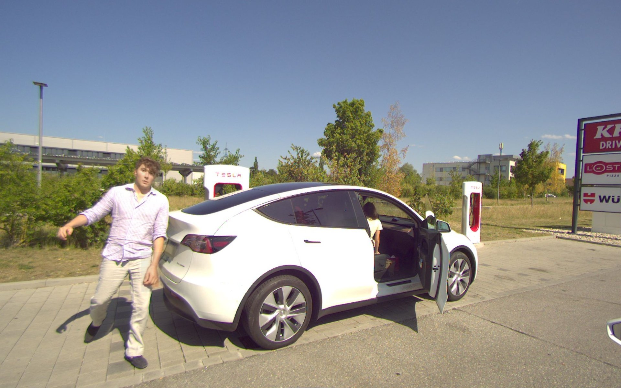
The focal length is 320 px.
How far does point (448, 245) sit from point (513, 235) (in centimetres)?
785

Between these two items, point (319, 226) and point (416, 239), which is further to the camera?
point (416, 239)

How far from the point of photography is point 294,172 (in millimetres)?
34996

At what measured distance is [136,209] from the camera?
2.95 meters

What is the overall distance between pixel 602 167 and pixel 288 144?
2502 centimetres

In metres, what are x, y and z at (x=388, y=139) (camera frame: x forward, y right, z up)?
(29.95, 7.15, 5.14)

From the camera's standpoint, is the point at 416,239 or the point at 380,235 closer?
the point at 416,239

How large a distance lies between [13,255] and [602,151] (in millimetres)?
17113

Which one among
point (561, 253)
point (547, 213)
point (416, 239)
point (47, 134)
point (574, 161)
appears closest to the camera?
point (416, 239)

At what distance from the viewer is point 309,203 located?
4.44 metres

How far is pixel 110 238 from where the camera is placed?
2.84m

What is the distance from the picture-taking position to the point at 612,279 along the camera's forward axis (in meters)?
5.90

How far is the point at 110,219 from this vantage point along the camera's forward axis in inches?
114

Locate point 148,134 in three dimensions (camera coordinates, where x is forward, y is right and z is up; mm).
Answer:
(26158, -13498, 4837)

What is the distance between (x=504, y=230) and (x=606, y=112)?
5.32m

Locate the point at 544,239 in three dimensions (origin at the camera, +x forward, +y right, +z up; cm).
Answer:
(1058, 771, -138)

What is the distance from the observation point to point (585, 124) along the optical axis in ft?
39.7

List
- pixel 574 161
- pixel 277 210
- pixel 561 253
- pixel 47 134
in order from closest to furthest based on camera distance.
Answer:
1. pixel 277 210
2. pixel 561 253
3. pixel 574 161
4. pixel 47 134

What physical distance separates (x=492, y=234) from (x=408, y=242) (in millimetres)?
7967

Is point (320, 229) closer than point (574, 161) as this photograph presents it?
Yes

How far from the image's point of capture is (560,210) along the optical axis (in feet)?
68.7

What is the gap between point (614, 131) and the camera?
37.3ft

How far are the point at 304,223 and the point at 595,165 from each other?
13.6 meters
